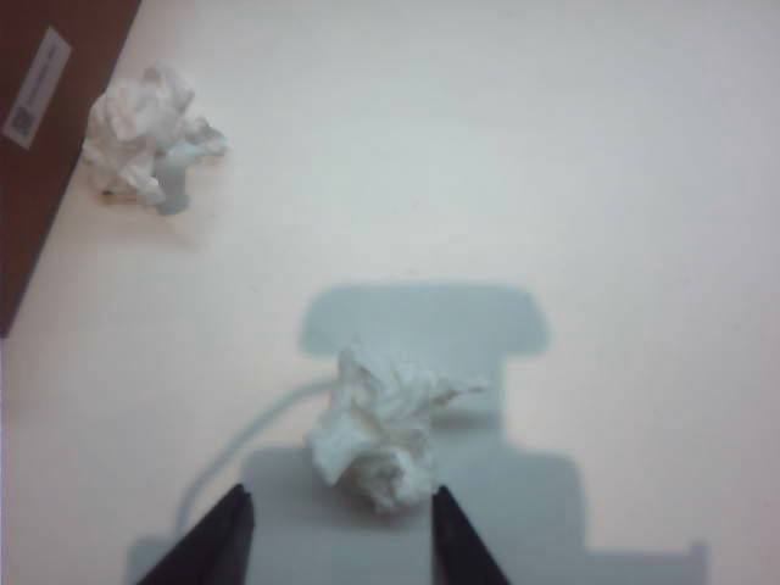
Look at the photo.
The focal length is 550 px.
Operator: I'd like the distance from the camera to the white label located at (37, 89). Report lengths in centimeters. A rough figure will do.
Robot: 19 cm
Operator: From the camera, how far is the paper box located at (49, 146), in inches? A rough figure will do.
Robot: 8 in
